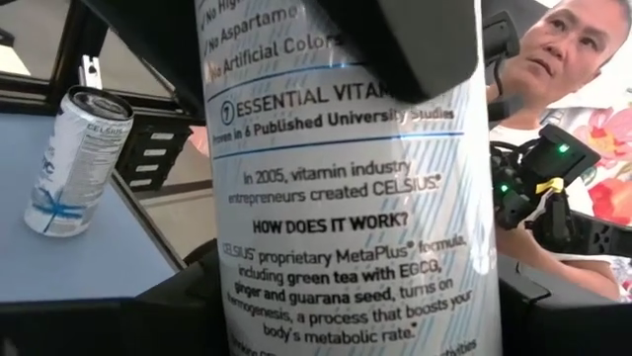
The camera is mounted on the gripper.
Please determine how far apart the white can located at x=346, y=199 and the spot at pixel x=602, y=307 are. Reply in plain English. A straight line from the white can located at x=346, y=199 to the spot at pixel x=602, y=307 would be 1.5 inches long.
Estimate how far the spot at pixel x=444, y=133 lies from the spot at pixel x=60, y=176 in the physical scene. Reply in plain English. The Euclidean distance from the spot at pixel x=60, y=176 to the spot at pixel x=444, y=133 measures 15.6 inches.
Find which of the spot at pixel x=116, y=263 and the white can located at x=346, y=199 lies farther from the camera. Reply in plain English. Between the spot at pixel x=116, y=263 and the white can located at x=346, y=199, the greater distance from the camera belongs to the spot at pixel x=116, y=263.
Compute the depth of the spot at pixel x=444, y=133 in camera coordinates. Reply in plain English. The camera sees the spot at pixel x=444, y=133 at a depth of 2.1 inches.
